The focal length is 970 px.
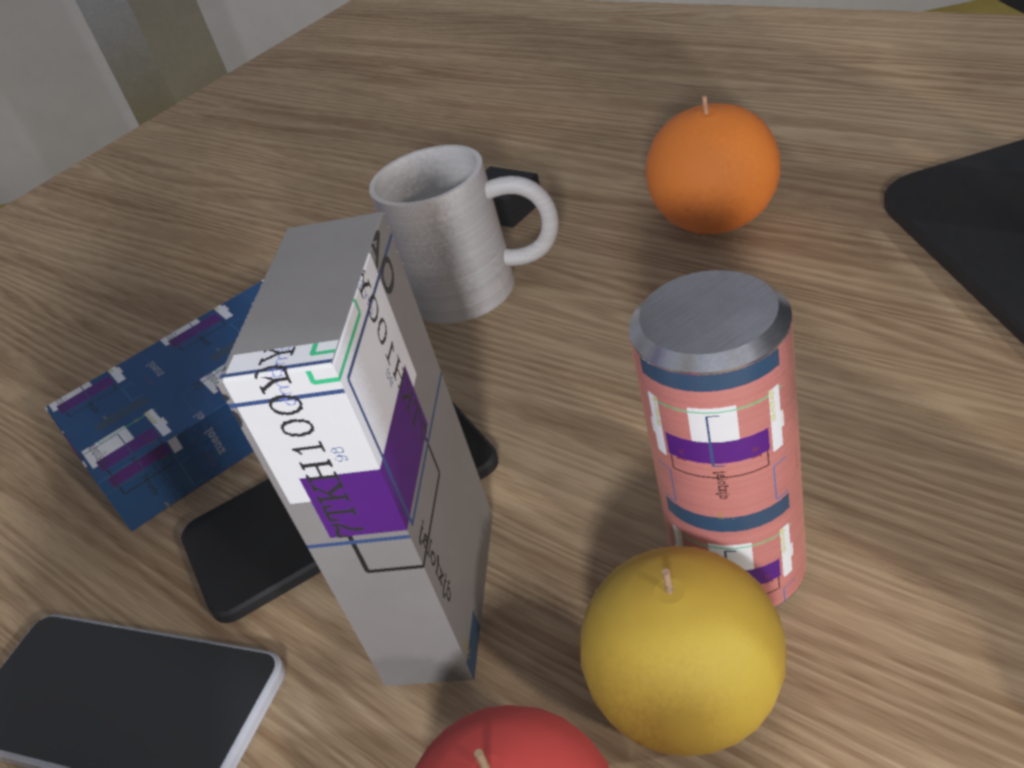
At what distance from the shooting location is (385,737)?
379mm

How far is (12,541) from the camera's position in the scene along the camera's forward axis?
1.712 feet

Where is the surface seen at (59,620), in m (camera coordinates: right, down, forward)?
(-0.213, 0.111, 0.457)

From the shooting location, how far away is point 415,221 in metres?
0.54

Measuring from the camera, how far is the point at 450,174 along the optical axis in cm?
58.8

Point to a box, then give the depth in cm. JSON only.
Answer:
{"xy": [366, 446], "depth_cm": 30.6}

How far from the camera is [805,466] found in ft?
1.42

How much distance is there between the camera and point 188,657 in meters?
0.42

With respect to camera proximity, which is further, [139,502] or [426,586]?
[139,502]

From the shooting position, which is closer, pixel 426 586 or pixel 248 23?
pixel 426 586

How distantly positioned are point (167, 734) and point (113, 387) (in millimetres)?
223

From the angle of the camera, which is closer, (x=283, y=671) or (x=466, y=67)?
(x=283, y=671)

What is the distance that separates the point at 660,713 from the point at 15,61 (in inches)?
121.38

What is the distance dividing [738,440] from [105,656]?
299 mm

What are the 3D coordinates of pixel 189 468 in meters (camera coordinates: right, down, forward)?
(-0.170, 0.045, 0.511)

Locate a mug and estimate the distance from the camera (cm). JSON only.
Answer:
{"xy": [456, 230], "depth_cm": 54.4}

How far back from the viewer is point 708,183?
543 millimetres

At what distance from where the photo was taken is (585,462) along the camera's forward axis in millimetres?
468

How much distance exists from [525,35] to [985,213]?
1.690ft
